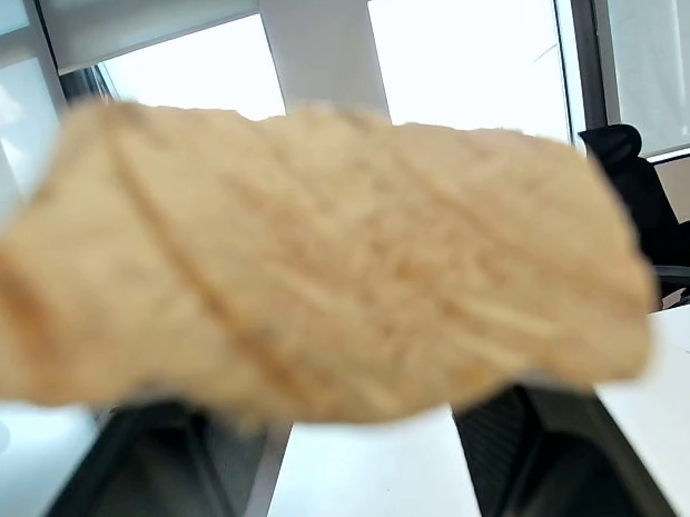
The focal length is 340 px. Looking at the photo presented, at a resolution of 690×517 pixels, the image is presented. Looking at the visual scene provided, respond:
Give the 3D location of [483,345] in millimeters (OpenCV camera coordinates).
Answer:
(25, 15, 59)

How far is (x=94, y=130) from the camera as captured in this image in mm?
66

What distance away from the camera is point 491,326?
0.060 m

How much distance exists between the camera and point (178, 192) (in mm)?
62

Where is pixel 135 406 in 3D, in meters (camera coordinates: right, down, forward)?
(-0.034, 0.024, 0.055)

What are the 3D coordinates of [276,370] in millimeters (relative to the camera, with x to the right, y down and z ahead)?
(-11, 19, 56)

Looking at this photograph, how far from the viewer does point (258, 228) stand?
0.200 ft

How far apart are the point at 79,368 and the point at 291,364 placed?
0.033 meters

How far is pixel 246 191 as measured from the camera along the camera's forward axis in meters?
0.063

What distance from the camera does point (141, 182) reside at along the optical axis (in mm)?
62

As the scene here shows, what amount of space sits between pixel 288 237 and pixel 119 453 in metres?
0.042

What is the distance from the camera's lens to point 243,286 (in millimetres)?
57

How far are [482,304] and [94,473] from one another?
6.6 cm

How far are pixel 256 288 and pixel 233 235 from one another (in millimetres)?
11

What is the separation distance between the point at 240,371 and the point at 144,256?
1.01 inches

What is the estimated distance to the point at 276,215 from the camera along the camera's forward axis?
6.2cm

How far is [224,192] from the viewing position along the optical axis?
0.063 metres
